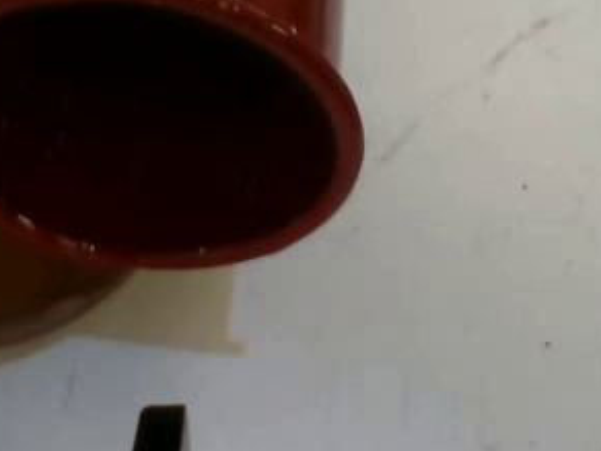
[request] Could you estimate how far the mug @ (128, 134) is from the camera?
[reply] 322 millimetres
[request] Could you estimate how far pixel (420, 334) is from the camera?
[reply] 355 millimetres
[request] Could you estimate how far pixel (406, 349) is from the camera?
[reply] 352 millimetres
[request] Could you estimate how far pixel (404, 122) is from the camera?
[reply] 387 millimetres
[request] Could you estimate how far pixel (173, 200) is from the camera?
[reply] 311 millimetres
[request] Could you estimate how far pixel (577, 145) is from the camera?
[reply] 392 millimetres
